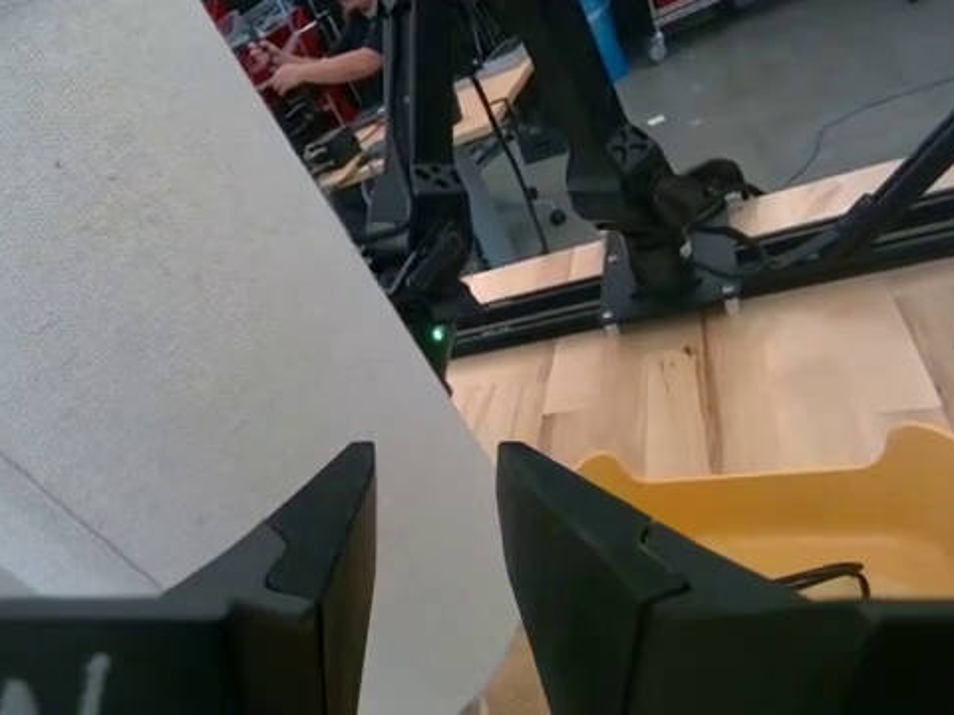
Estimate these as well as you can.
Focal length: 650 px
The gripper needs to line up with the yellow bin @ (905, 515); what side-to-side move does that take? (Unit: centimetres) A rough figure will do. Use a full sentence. The horizontal offset in the image from the tool tip to the yellow bin is 28 cm to the right.
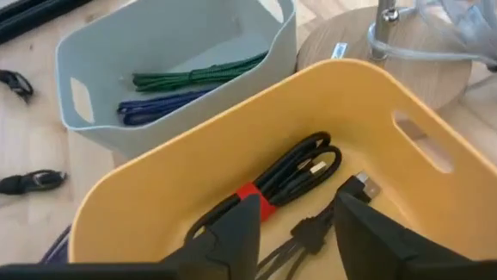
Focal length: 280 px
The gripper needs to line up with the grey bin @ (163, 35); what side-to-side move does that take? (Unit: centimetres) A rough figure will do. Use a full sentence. The horizontal offset in the image from the tool tip to the grey bin @ (163, 35) is 13 cm to the left.
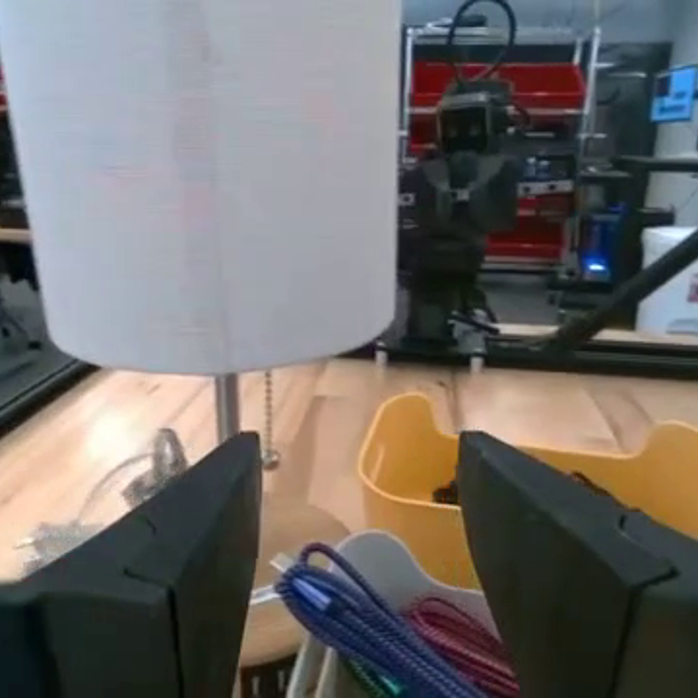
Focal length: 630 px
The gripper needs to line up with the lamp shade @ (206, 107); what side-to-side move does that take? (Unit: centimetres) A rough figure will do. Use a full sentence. The horizontal offset in the image from the tool tip to the lamp shade is 4 cm to the left.
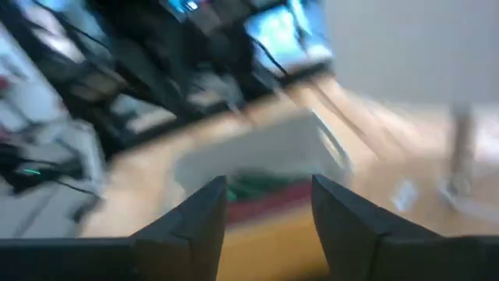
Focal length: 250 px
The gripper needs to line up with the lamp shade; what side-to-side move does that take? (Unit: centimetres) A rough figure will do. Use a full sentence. The horizontal offset in the image from the tool tip to the lamp shade is 5 cm to the right.
